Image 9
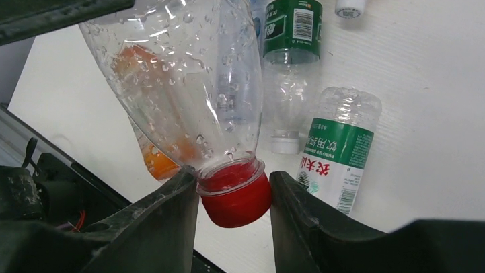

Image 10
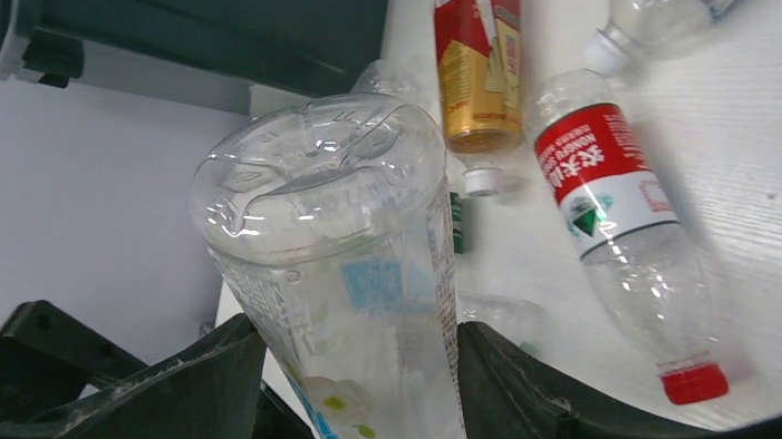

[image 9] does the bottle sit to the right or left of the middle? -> right
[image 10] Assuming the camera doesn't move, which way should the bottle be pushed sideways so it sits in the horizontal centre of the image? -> left
